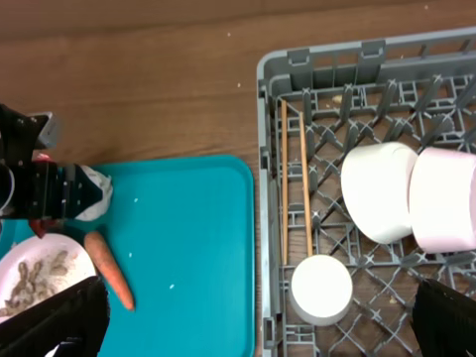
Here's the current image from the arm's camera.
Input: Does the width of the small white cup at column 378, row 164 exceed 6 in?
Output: No
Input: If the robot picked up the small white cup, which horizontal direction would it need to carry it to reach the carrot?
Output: Left
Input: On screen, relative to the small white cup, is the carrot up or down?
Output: Down
